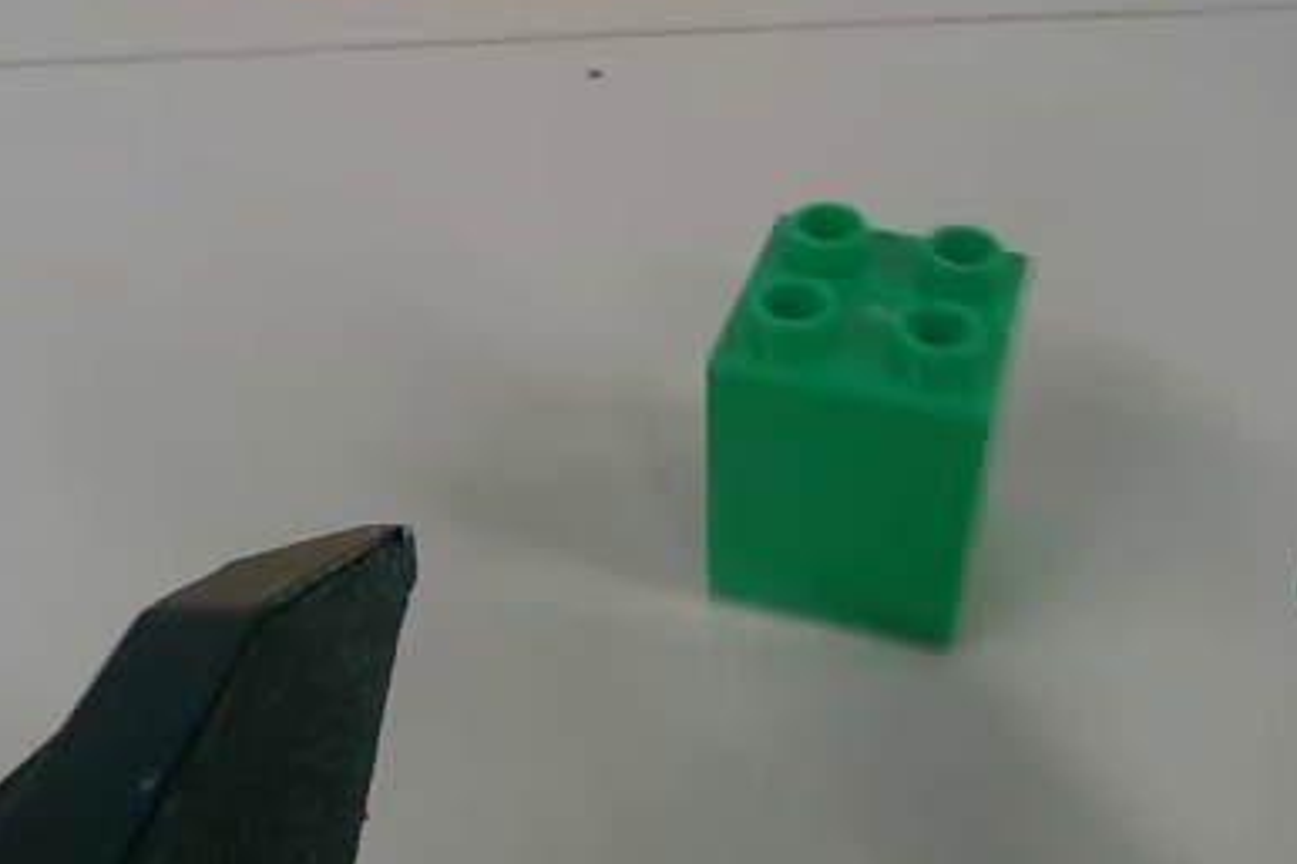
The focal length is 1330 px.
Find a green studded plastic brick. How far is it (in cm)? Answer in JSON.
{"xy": [855, 418], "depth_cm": 14.9}
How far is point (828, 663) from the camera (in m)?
0.159
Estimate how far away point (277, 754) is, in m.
0.074
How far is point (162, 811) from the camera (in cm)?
6.2
